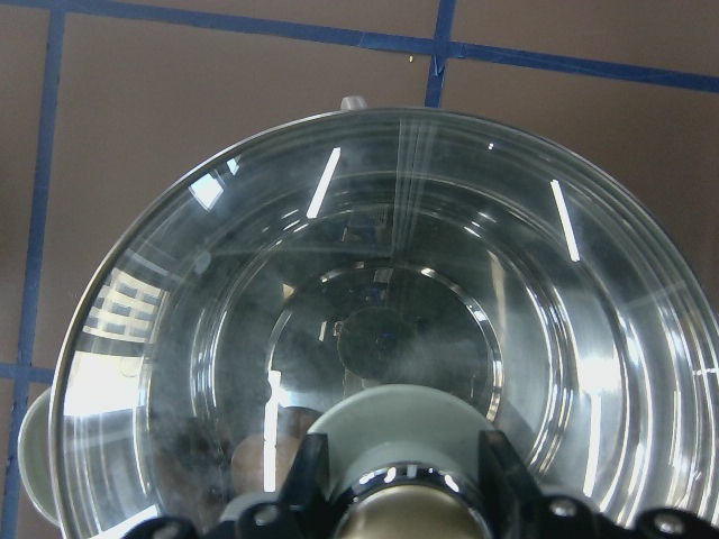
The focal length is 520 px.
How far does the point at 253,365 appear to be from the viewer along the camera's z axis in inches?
10.47

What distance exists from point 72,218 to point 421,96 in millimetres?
235

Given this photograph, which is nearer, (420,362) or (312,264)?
(312,264)

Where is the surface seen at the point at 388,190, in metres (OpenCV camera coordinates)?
(0.010, -0.034, 0.233)

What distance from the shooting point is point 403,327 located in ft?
0.94

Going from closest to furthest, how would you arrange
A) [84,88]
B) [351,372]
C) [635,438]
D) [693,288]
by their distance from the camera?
1. [693,288]
2. [635,438]
3. [351,372]
4. [84,88]

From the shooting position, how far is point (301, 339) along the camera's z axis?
280mm

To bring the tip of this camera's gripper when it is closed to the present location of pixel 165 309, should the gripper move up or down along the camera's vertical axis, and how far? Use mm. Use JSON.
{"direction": "up", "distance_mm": 43}

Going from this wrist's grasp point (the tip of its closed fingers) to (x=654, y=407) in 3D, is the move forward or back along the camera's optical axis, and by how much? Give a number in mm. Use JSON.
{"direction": "forward", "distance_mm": 41}

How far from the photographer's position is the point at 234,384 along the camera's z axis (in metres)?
0.26

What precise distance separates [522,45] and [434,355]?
0.20m

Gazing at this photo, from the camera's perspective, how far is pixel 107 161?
1.076 feet

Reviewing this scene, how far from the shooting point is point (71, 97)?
1.071 feet

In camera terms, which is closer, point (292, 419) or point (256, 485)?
point (256, 485)

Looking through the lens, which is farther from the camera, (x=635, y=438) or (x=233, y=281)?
(x=233, y=281)

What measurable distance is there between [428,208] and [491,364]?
3.81 inches

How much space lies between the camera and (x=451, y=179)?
0.725ft

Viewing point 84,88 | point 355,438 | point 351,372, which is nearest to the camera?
point 355,438

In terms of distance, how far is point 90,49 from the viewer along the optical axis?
0.33 metres

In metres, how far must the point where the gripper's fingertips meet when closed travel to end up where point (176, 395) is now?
0.11

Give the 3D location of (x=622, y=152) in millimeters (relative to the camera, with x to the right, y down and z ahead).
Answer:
(163, -72, 328)

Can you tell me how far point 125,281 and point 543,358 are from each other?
194 mm

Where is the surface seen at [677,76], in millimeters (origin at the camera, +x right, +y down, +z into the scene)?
(197, -120, 327)

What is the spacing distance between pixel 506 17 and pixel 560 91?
0.188ft

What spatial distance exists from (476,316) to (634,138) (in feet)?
0.53

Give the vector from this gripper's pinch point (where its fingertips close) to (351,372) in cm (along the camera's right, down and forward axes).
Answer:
(-1.9, -0.1, 12.8)

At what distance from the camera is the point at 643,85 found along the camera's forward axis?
0.33 m
